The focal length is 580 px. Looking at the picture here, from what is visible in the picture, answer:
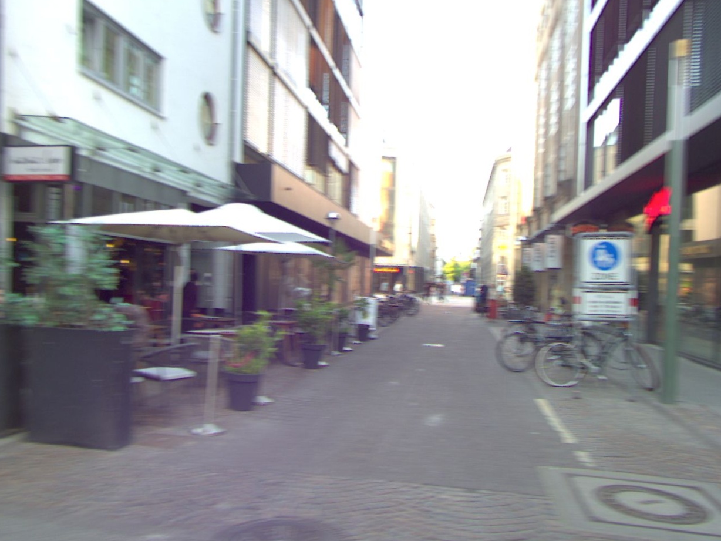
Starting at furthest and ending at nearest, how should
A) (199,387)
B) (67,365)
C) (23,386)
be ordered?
(199,387)
(23,386)
(67,365)

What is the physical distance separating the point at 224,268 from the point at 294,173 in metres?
7.72

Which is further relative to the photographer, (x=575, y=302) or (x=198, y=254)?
(x=198, y=254)

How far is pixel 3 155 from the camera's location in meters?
7.94

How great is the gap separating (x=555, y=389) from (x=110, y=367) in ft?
19.4

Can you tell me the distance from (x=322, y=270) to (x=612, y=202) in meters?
9.31

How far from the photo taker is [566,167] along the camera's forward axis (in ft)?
92.0

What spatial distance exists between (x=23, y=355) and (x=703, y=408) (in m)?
7.47

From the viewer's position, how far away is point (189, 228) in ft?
30.5

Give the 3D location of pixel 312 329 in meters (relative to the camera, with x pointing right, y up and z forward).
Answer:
(-0.86, -1.00, 10.10)

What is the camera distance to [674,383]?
854cm

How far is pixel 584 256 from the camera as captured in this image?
8007 millimetres

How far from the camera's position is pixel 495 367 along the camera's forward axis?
10.3 m

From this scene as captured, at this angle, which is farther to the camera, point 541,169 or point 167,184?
point 541,169

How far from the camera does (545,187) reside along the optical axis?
116 ft

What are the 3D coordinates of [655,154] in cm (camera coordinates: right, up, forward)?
(575, 217, 1178)

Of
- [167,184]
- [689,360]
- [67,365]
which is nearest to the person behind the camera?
[67,365]

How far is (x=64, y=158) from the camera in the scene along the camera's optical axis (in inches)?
309

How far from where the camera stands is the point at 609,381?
8.72 metres

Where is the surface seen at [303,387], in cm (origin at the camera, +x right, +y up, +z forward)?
(-80, -158, 798)

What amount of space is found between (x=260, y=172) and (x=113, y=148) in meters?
5.73

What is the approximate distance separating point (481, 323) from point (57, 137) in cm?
1583

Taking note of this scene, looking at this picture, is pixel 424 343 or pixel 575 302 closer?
pixel 575 302
